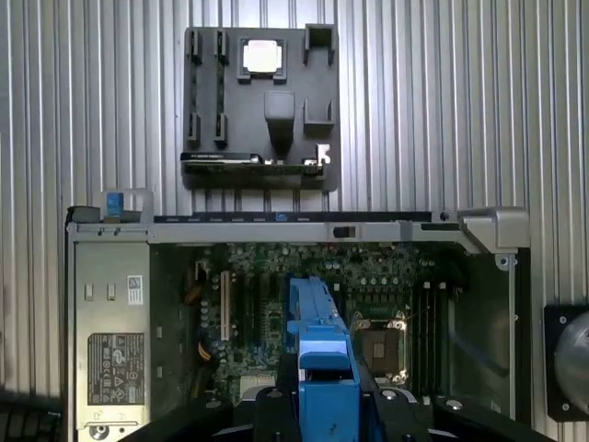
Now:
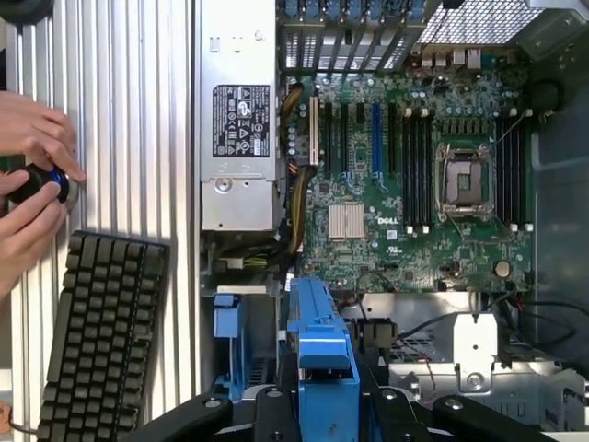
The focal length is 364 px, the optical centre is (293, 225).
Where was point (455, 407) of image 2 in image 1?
on the gripper
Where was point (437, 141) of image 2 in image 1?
[352, 310]
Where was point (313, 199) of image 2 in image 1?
[227, 368]
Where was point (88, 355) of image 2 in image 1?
out of view
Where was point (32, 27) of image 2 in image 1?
out of view
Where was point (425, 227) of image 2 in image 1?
hidden
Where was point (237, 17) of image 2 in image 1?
[111, 265]
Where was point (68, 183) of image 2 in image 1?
out of view
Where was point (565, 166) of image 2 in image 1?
[471, 353]
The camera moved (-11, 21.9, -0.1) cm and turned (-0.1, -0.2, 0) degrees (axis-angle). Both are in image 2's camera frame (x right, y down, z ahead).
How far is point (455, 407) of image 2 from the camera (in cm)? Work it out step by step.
Match in image 1: it moves with the camera, so can't triangulate
Depth ~ 9.2 cm
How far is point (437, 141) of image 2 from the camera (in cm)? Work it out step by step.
Match in image 1: (352, 310)
Lens distortion: small
With the camera's turn undone = (352, 310) rotated by (0.1, 0.2, 0) degrees = (353, 309)
Parallax in y = 309 - 141 = 168 px
Pixels from centre = 309 - 225 = 84 px
Depth = (focal length * move down - pixels from centre * move ahead) / parallax = (364 * 21.9 - 84 * (-0.1)) / 168 = (7971.6 - (-8.4)) / 168 = 7980 / 168 = 47.5 cm
